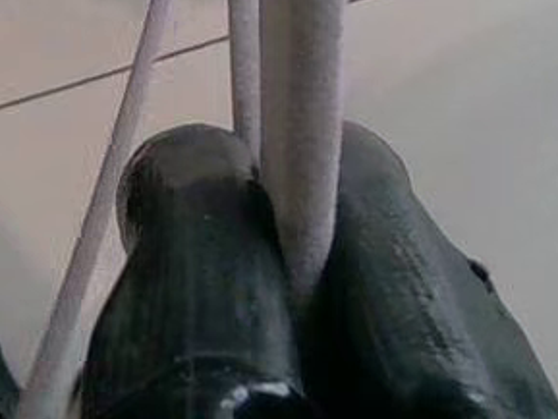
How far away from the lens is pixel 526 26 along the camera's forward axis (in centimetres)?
61.7

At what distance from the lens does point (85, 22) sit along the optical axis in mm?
589

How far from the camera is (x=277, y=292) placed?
2.47 inches

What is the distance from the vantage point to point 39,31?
59.1 centimetres

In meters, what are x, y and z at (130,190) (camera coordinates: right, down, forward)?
(-0.014, -0.002, 0.075)

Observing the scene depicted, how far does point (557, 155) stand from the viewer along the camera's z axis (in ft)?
2.106

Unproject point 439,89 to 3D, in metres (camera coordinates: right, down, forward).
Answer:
(0.121, -0.093, 0.625)

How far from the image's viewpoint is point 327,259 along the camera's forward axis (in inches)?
2.75

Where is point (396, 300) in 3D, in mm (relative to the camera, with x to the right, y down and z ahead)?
(9, 7, 64)

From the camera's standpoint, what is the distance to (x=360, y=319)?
0.064 metres

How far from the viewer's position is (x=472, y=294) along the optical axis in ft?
0.224

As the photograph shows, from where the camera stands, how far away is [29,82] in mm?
596
